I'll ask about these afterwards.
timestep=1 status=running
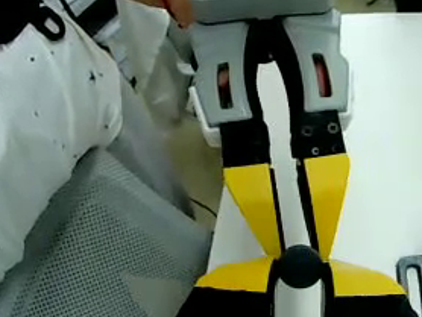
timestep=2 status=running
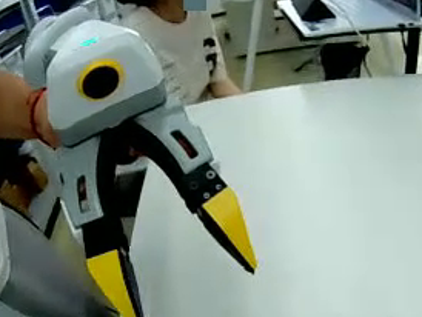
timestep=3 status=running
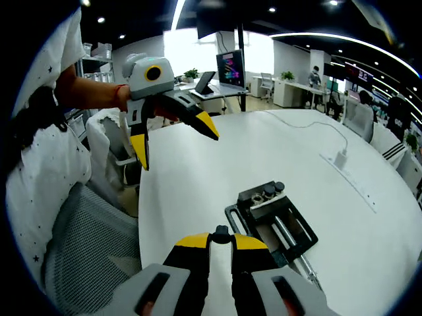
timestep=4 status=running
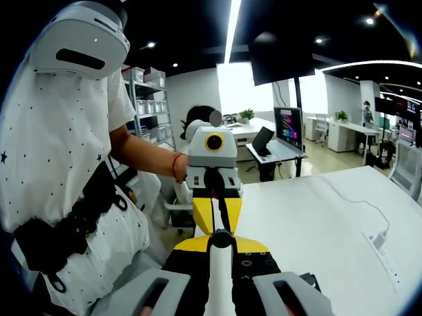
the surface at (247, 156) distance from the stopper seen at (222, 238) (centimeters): 312.6
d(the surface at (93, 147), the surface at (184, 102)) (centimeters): 429.0
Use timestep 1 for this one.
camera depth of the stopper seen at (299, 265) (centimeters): 11.2
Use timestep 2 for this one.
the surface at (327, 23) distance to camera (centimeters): 59.7
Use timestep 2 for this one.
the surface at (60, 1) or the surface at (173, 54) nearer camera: surface at (173, 54)
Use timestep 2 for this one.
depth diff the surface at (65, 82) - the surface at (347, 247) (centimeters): -14.5
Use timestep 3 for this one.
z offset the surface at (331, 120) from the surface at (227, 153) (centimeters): 29.3
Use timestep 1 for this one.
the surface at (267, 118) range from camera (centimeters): 43.3
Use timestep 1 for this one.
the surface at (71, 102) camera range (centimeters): 23.5
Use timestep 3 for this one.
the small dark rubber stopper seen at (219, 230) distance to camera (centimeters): 11.9
